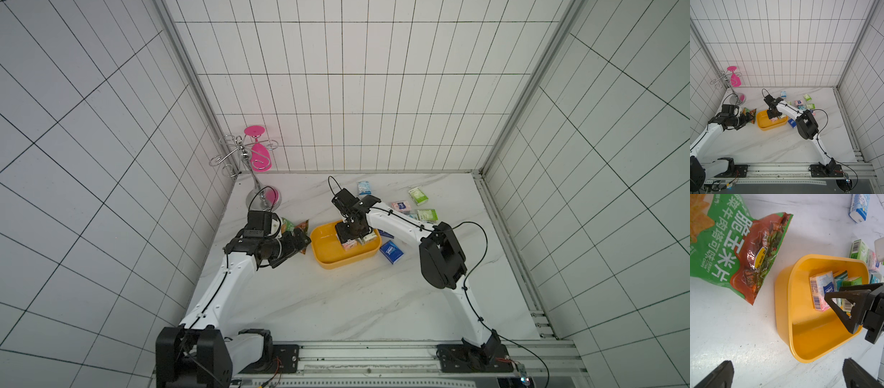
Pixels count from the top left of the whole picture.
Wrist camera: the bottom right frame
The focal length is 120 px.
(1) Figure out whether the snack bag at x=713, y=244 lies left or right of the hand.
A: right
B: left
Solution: B
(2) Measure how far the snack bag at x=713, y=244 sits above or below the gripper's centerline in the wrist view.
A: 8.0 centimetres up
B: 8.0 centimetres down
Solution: A
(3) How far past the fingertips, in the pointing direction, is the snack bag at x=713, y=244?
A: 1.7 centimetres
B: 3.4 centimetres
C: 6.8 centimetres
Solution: C
